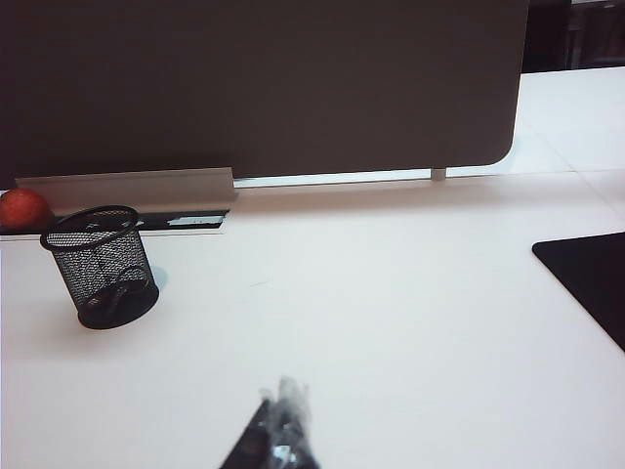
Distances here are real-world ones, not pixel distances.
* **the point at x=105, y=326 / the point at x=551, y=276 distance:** 46.1 cm
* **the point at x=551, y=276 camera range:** 46.3 cm
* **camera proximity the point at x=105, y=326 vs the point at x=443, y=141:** the point at x=105, y=326
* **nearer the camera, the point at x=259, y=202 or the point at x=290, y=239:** the point at x=290, y=239
